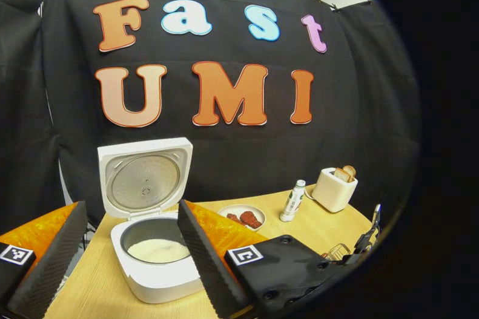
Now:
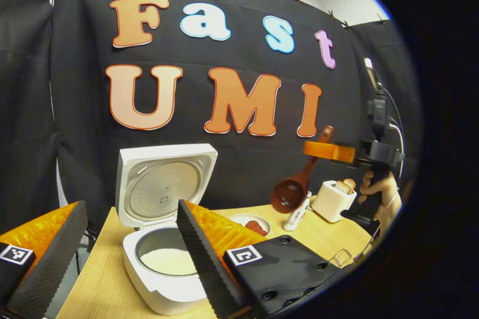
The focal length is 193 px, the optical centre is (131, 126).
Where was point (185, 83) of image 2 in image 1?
[170, 79]
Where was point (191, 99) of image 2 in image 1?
[178, 95]
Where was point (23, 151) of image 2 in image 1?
[26, 154]
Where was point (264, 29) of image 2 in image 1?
[246, 19]
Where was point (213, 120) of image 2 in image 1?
[201, 113]
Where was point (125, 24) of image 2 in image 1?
[109, 28]
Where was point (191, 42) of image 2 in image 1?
[173, 39]
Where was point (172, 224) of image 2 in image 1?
[159, 215]
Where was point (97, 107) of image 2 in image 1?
[92, 109]
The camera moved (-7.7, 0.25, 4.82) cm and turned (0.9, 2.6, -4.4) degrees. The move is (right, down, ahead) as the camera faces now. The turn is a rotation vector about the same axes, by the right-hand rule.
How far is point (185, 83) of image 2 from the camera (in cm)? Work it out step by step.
Same point in image 1: (170, 79)
Lens distortion: too large to triangulate
Depth ≈ 77.0 cm
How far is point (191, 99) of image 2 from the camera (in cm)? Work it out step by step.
Same point in image 1: (178, 95)
Lens distortion: too large to triangulate
Depth ≈ 77.3 cm
